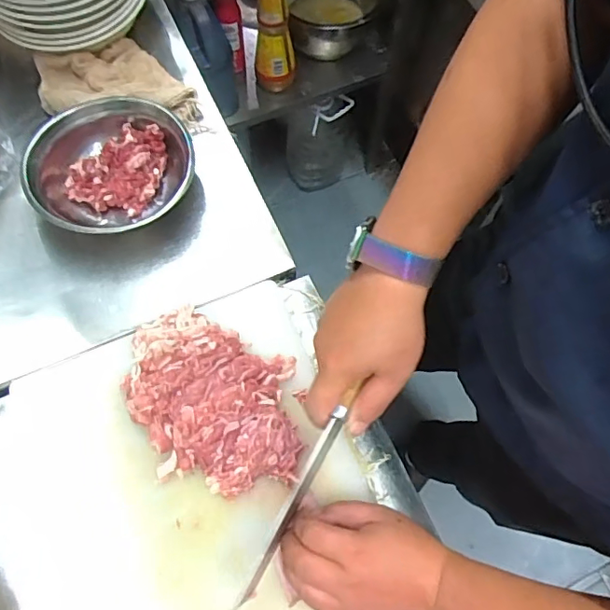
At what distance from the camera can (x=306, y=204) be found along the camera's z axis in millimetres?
1472

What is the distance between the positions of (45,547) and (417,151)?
467mm

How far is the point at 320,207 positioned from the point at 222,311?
991 mm

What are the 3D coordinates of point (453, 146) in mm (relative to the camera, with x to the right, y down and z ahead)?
(100, -107, 352)

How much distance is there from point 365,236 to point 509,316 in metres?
0.12

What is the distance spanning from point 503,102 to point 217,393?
333mm

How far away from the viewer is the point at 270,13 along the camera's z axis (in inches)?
38.50

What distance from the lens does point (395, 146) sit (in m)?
1.57

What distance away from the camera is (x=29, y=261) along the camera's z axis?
0.56 m

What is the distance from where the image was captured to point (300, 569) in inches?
16.46

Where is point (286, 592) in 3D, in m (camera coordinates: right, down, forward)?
(-0.016, 0.248, 0.449)

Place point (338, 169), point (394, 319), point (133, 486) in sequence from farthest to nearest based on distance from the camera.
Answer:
1. point (338, 169)
2. point (133, 486)
3. point (394, 319)

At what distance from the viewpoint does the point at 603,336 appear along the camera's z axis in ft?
0.89

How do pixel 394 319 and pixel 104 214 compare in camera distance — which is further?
pixel 104 214

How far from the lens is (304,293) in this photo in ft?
1.88

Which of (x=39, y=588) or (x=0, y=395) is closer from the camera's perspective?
(x=39, y=588)

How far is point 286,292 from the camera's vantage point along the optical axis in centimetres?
56.8

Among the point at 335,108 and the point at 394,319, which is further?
the point at 335,108

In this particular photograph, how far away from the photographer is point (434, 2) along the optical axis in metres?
1.15

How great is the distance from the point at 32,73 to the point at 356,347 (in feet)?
1.84

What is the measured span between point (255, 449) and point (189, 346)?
0.378 ft

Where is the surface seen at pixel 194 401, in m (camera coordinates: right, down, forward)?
(-0.102, 0.089, 0.481)

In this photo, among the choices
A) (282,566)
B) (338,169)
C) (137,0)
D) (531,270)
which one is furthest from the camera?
(338,169)
